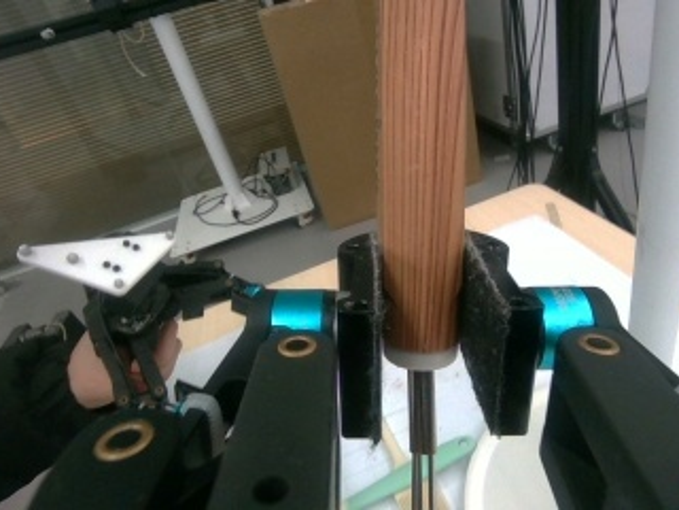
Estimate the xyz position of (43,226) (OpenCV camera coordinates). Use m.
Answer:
(-1.567, -0.153, 2.554)

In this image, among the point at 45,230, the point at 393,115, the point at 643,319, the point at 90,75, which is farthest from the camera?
the point at 45,230

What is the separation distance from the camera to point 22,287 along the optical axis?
7.929 ft

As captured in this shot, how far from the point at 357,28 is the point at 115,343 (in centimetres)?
156.1

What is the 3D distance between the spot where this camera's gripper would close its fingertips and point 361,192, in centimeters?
184.6

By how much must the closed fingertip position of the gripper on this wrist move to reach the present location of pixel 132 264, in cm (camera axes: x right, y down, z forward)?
(-15.8, 0.0, 21.5)

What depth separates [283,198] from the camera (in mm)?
2229

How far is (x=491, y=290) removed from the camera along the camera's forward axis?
3.18 inches

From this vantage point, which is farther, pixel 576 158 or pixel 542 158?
pixel 542 158

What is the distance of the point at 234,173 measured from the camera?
2.222m

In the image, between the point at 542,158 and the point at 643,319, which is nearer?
the point at 643,319

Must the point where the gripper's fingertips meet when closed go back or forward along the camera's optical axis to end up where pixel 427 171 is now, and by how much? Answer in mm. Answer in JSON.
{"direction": "back", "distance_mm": 25}

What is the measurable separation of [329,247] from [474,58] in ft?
3.771

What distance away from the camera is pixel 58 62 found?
87.50 inches

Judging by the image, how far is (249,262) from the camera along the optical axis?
1965 millimetres

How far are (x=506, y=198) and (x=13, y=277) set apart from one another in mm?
2733

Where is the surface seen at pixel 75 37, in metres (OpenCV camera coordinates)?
(-0.515, -0.427, 0.935)

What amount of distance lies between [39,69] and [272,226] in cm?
129.8

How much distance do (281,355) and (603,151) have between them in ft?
7.389

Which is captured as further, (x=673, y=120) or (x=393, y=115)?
(x=673, y=120)

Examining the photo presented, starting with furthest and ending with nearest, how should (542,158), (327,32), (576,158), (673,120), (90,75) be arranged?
(90,75), (542,158), (327,32), (576,158), (673,120)

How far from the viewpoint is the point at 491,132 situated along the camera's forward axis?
2.275 metres

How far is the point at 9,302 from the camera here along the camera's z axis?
2.320m

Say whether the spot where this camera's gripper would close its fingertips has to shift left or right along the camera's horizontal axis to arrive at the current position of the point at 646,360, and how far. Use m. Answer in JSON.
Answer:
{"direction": "right", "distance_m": 0.027}

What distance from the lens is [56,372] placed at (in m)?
0.386

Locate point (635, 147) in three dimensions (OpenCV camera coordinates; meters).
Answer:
(1.277, -0.463, 1.891)

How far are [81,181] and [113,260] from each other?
2504mm
